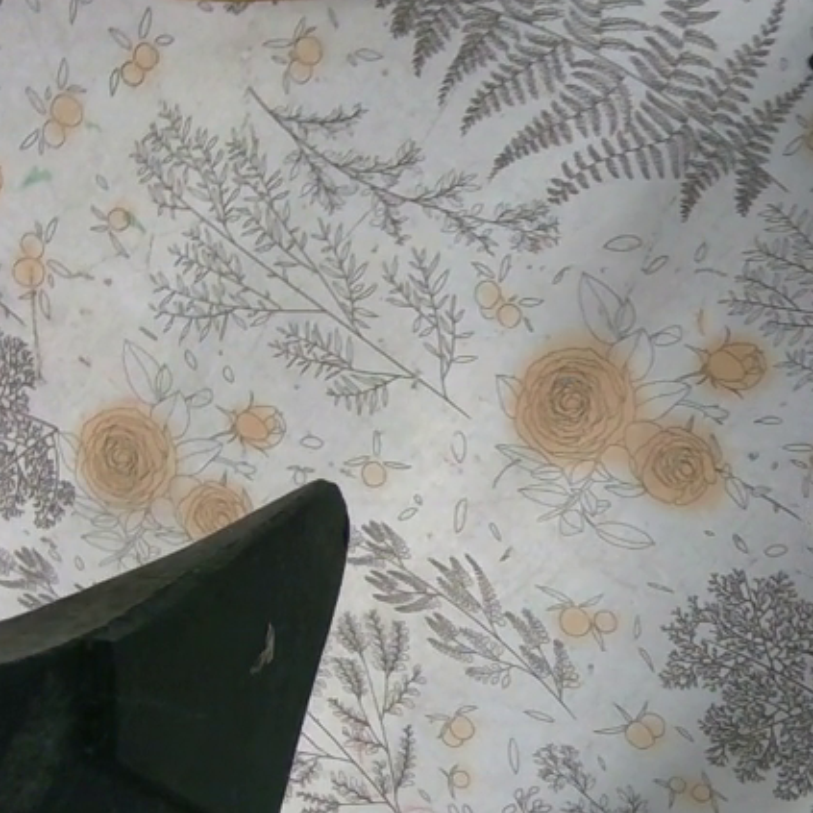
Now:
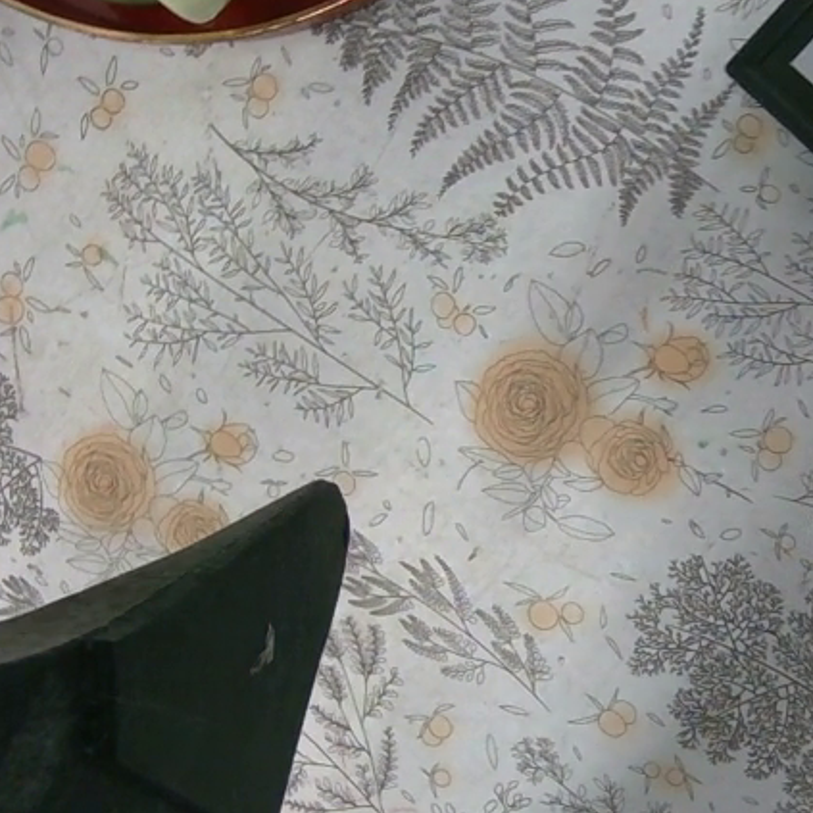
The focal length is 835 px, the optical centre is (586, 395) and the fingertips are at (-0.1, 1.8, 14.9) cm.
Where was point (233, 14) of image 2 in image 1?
out of view
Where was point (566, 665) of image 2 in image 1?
[595, 674]
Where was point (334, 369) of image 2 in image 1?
[369, 355]
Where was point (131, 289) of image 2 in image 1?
[158, 258]
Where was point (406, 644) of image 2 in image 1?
[430, 643]
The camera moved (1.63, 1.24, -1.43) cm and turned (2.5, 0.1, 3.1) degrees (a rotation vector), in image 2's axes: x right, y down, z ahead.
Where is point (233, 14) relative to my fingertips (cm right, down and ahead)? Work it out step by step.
In image 1: out of view, so can't triangulate
Depth ≈ 29.2 cm
Right of the camera ≈ -12.5 cm
Down from the camera ≈ -13.5 cm
Offset = (right, down, depth) - fingertips = (-12.5, -13.5, 29.2) - (-0.1, 1.8, 14.9) = (-12.4, -15.3, 14.3) cm
Between the fingers? no
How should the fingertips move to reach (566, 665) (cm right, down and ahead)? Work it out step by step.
In image 1: (595, 674)
Lens distortion: small
With the camera's turn undone = (595, 674) rotated by (-2.5, -0.1, -3.1) degrees = (610, 714)
Parallax in y = 714 - 665 = 49 px
Pixels from centre = 714 - 395 = 319 px
Depth = (focal length × move down - pixels from centre × move ahead) / parallax = (835 × 1.24 - 319 × (-1.43)) / 49 = (1035.4 - (-456.17)) / 49 = 1491.57 / 49 = 30.4 cm
Right of the camera = (x - centre x) × depth / focal length = (566 - 586) × 30.4 / 835 = -0.7 cm
Down from the camera = (y - centre y) × depth / focal length = (665 - 395) × 30.4 / 835 = 9.8 cm
Offset = (right, down, depth) - fingertips = (-0.7, 9.8, 30.4) - (-0.1, 1.8, 14.9) = (-0.6, 8.0, 15.5) cm
Between the fingers? no
